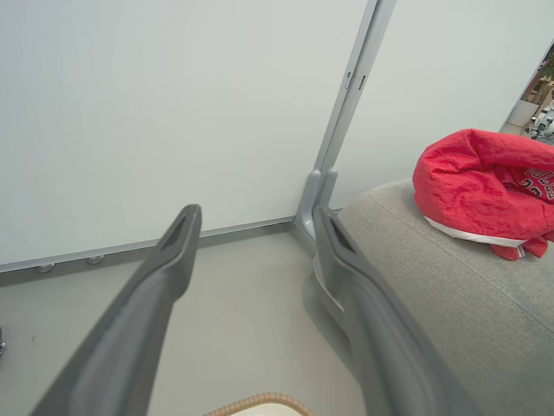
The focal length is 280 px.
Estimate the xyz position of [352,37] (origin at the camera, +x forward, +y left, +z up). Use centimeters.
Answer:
(61.9, -16.7, 37.6)

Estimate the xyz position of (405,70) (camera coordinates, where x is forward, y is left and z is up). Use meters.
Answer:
(0.759, -0.342, 0.364)

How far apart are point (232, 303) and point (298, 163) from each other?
385 millimetres

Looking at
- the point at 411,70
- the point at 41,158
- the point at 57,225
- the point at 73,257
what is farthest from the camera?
the point at 411,70

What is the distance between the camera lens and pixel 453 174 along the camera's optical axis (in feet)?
1.479

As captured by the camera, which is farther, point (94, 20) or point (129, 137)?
point (129, 137)

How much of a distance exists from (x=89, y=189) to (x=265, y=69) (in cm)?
40.9

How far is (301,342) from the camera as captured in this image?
61.1cm

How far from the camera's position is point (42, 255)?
0.503 metres

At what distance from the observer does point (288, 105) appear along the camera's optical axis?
626mm

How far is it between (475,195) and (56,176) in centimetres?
67.0

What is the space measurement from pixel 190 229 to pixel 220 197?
59.3cm

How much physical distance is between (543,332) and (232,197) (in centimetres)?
57.4

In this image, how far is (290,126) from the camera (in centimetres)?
66.3

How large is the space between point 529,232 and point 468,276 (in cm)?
9.4

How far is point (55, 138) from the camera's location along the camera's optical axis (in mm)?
409

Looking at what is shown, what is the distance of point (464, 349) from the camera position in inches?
15.69

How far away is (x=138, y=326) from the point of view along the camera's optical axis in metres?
0.061

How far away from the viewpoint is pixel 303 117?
66.7cm

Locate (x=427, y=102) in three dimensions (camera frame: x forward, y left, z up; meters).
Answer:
(0.890, -0.461, 0.325)

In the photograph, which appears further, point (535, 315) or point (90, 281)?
point (90, 281)

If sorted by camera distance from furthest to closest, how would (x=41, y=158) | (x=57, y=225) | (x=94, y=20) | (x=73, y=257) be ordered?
(x=73, y=257) > (x=57, y=225) > (x=41, y=158) > (x=94, y=20)

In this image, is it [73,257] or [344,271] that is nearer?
[344,271]
